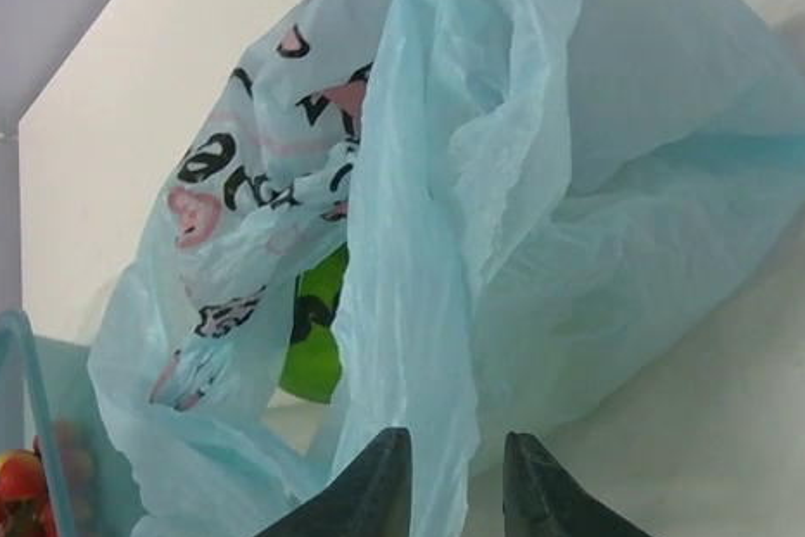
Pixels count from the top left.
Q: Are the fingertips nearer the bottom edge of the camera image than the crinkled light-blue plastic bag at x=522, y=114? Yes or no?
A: Yes.
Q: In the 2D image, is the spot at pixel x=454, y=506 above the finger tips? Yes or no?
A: No.
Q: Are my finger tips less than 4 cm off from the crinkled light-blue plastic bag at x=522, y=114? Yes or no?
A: No.
